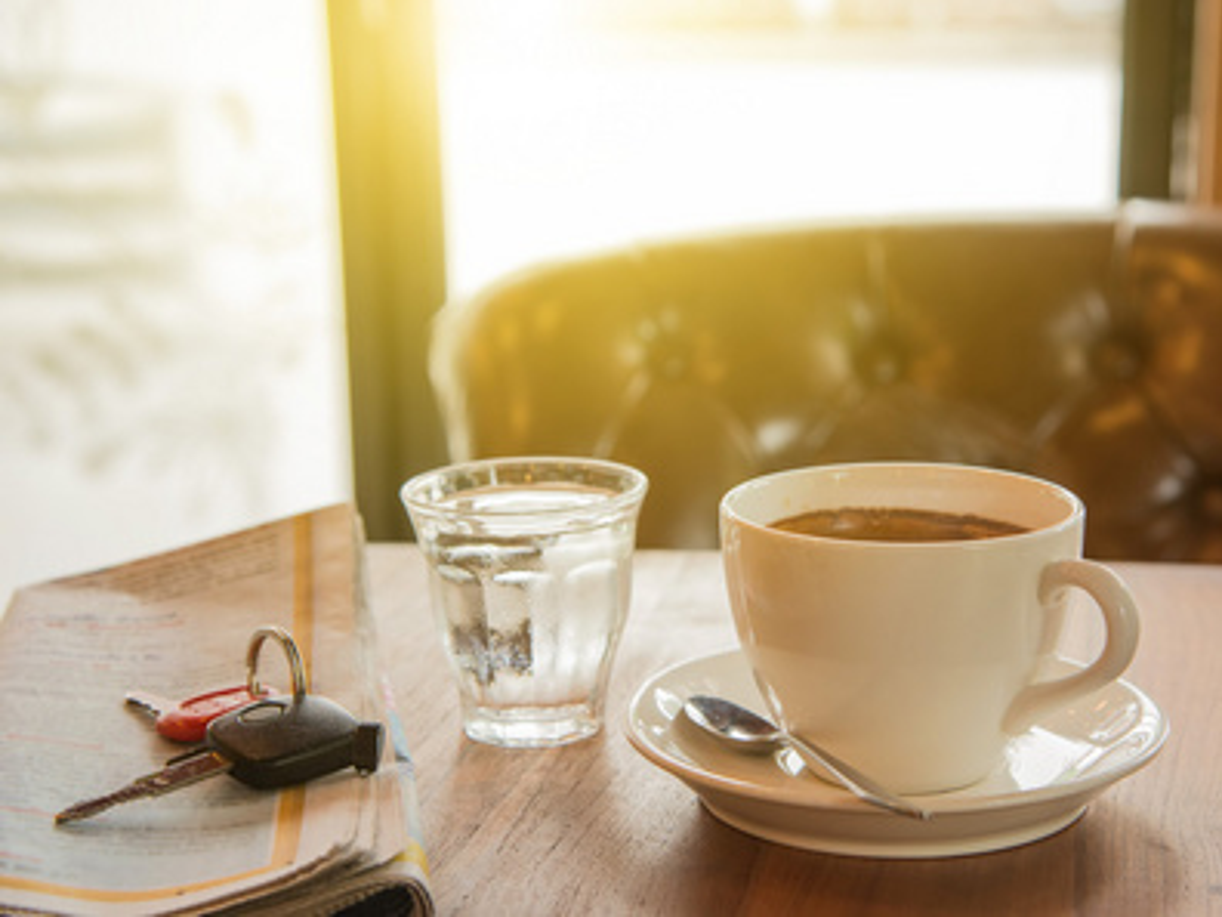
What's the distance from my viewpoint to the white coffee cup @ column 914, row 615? 661mm.
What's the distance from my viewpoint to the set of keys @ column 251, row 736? 688mm.
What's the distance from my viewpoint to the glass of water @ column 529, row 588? 770mm.
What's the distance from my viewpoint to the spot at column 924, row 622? 662mm.
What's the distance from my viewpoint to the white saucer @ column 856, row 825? 670mm.
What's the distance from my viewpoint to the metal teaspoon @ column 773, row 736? 707mm.
